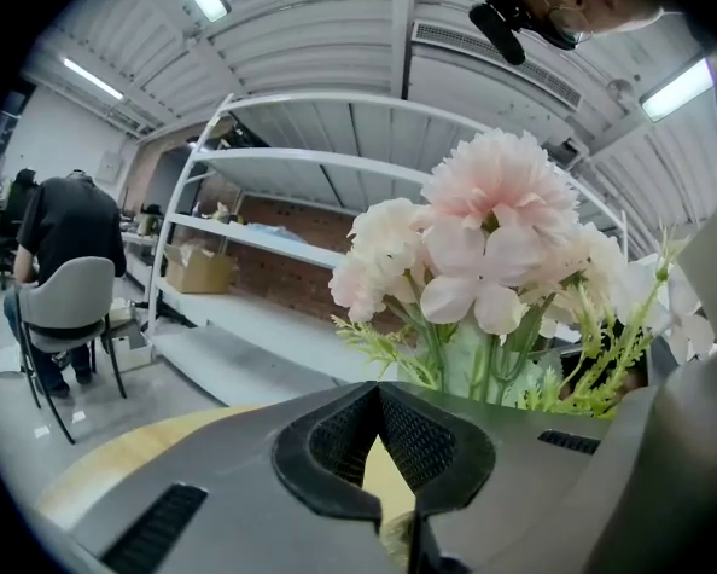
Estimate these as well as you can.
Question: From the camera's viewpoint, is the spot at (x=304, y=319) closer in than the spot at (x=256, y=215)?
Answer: Yes.

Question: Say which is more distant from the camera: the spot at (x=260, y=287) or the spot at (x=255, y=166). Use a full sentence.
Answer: Of the spot at (x=260, y=287) and the spot at (x=255, y=166), the camera is farther from the spot at (x=260, y=287).

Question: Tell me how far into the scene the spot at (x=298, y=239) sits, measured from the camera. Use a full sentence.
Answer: The spot at (x=298, y=239) is at a depth of 3.0 feet.

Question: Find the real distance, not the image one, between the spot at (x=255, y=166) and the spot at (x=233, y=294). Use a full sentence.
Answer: Measured point to point, the spot at (x=255, y=166) and the spot at (x=233, y=294) are 2.9 feet apart.

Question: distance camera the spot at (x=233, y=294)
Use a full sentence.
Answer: From where the picture was taken, the spot at (x=233, y=294) is about 4.0 feet away.

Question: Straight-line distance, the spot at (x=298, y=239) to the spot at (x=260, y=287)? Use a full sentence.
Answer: A string stretched from the spot at (x=298, y=239) to the spot at (x=260, y=287) would measure 2.6 feet.

